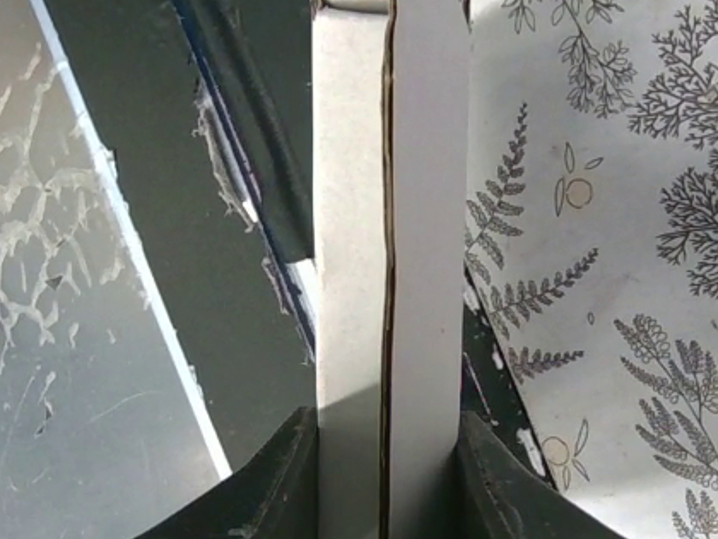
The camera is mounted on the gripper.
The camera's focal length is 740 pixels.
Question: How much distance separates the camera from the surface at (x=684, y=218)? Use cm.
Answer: 18.2 cm

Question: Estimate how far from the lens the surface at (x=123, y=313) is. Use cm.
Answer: 29.8 cm

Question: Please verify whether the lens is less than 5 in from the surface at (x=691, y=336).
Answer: No

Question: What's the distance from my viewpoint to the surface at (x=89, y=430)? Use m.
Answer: 0.322 m

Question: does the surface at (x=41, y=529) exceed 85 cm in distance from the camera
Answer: No

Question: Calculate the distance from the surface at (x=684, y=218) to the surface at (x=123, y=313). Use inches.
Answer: 8.3 in

